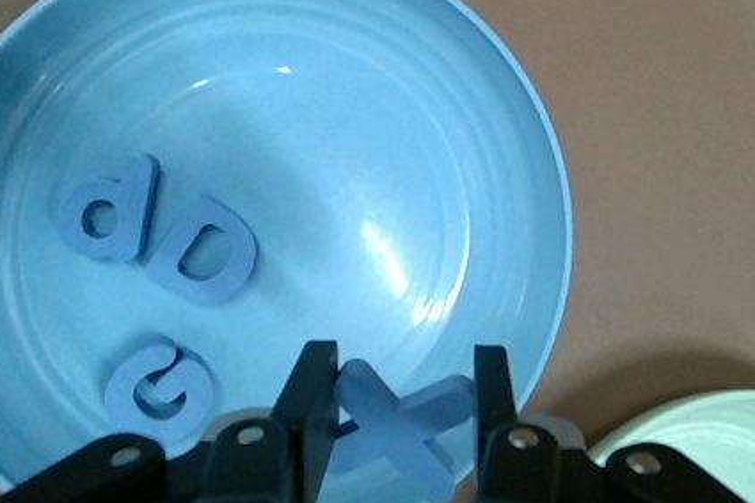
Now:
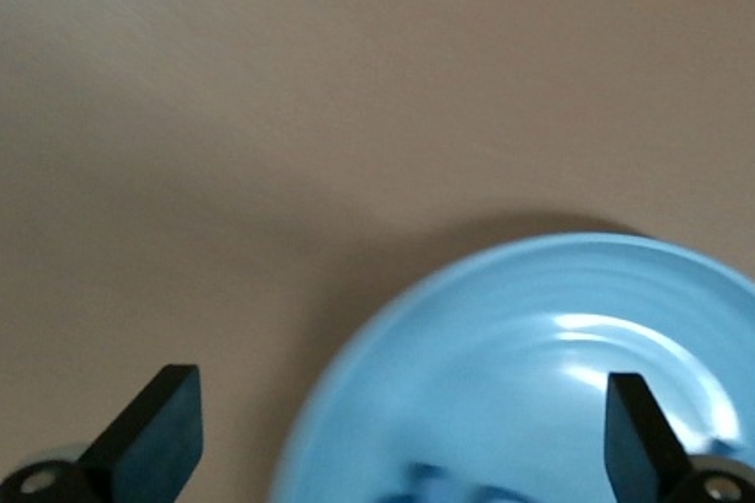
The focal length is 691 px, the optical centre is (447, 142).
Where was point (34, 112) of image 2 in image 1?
out of view
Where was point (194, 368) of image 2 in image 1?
on the gripper
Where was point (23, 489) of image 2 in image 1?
on the gripper
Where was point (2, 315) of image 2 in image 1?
out of view
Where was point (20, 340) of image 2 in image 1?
out of view
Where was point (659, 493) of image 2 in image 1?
on the gripper
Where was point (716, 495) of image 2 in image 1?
on the gripper
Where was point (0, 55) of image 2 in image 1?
out of view
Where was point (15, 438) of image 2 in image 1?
out of view
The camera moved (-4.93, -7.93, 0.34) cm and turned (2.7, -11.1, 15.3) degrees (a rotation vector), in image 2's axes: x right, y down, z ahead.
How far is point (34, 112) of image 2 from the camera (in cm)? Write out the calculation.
Same point in image 1: out of view, so can't triangulate
Estimated depth: about 22.4 cm
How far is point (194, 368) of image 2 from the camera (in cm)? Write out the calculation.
Same point in image 1: it moves with the camera, so can't triangulate
Estimated depth: about 14.7 cm
